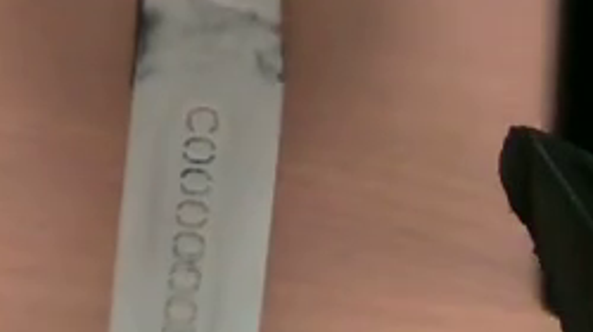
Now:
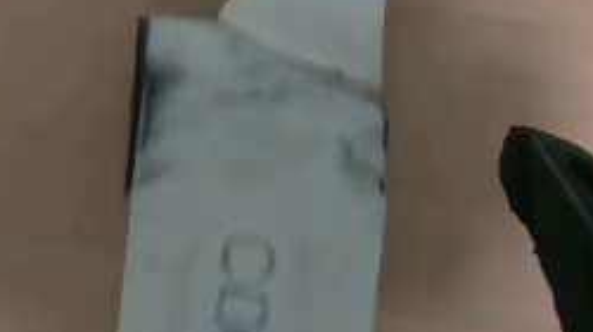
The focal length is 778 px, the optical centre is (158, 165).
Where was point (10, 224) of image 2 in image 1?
[63, 114]
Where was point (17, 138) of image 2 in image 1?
[67, 65]
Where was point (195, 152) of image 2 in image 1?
[170, 62]
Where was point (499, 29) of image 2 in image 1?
out of view
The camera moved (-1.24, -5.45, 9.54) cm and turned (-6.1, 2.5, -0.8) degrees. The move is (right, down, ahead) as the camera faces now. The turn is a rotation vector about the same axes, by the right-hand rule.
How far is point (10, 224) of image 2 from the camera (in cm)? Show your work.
In image 1: (63, 114)
Lens distortion: small
With the camera's turn undone = (63, 114) rotated by (6.1, -2.5, 0.8) degrees = (28, 28)
Disparity in y = 28 - 224 = -196 px
Pixels from centre = 28 - 165 = -137 px
Depth = (focal length * move down - pixels from centre * move ahead) / disparity = (778 * (-5.45) - (-137) * 9.54) / (-196) = (-4240.1 - (-1306.98)) / (-196) = -2933.12 / (-196) = 15.0 cm
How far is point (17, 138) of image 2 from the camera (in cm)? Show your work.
In image 1: (67, 65)
Lens distortion: small
With the camera's turn undone = (67, 65) rotated by (6.1, -2.5, 0.8) degrees = (32, -23)
Disparity in y = -23 - 138 = -161 px
Pixels from centre = -23 - 165 = -188 px
Depth = (focal length * move down - pixels from centre * move ahead) / disparity = (778 * (-5.45) - (-188) * 9.54) / (-161) = (-4240.1 - (-1793.52)) / (-161) = -2446.58 / (-161) = 15.2 cm
